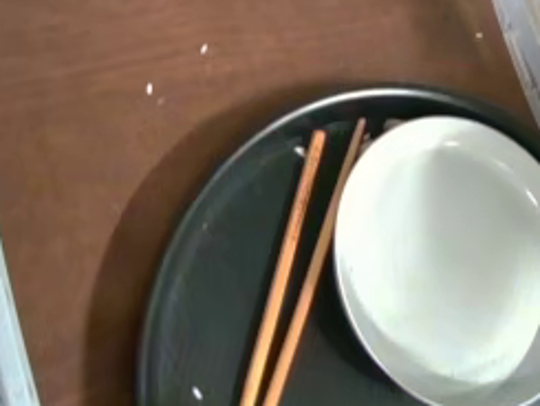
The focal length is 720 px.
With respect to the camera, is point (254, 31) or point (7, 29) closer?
point (7, 29)

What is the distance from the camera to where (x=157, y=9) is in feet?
1.45

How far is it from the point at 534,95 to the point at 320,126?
0.599 ft

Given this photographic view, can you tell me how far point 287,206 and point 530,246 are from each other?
0.17 m

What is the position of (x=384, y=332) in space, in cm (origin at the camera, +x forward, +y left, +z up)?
(41.7, -6.8, -7.6)

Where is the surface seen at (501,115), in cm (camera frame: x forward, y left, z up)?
(47.6, -15.8, 5.9)

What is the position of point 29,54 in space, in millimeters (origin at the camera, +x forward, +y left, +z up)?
(407, 130, 81)

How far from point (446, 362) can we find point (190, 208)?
180mm

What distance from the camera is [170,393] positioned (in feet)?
1.22

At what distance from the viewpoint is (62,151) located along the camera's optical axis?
39.6 cm

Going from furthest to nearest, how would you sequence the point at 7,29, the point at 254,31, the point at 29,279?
1. the point at 254,31
2. the point at 7,29
3. the point at 29,279

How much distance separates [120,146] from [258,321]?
0.12 metres

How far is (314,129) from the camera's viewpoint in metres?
0.44

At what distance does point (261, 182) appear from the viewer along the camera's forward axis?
0.42m

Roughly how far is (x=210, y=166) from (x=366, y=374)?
0.15 meters

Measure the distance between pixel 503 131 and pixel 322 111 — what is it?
13.3 centimetres

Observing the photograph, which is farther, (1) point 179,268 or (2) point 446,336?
(2) point 446,336

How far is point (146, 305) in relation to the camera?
14.39 inches

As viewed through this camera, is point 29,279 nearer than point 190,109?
Yes

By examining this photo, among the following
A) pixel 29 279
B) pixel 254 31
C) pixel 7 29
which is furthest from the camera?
pixel 254 31

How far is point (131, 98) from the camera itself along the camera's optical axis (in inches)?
16.47

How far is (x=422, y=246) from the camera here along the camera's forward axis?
44.5cm

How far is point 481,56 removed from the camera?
51.9cm
